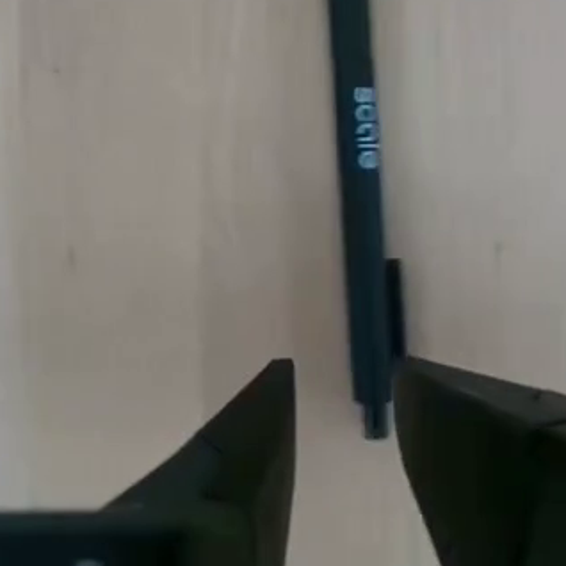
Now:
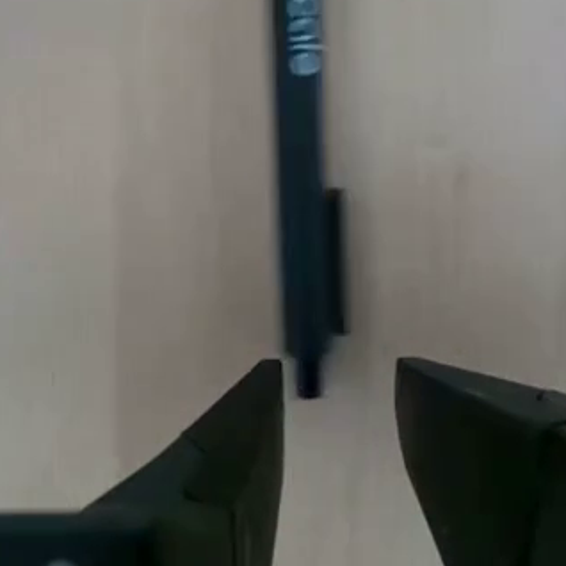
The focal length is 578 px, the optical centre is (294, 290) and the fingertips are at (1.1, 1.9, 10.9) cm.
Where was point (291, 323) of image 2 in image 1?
[358, 374]
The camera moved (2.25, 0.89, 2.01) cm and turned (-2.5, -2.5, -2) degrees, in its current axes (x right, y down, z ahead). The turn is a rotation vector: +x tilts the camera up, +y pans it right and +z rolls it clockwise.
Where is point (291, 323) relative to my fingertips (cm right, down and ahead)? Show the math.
Match in image 1: (358, 374)
Lens distortion: small
Without the rotation = (358, 374) rotated by (2.5, 2.5, 2) degrees = (381, 351)
Parallax in x = 381 - 291 = 90 px
Pixels from centre = 381 - 294 = 87 px
Depth = (focal length * move right - pixels from centre * move ahead) / parallax = (578 * 2.25 - 87 * 2.01) / 90 = (1300.5 - 174.87) / 90 = 1125.63 / 90 = 12.5 cm
Right of the camera = (x - centre x) * depth / focal length = (291 - 294) * 12.5 / 578 = -0.1 cm
Down from the camera = (y - centre y) * depth / focal length = (323 - 290) * 12.5 / 578 = 0.7 cm
From the fingertips = (right, down, depth) - fingertips = (-0.1, 0.7, 12.5) - (1.1, 1.9, 10.9) = (-1.2, -1.2, 1.6) cm
Between the fingers? no
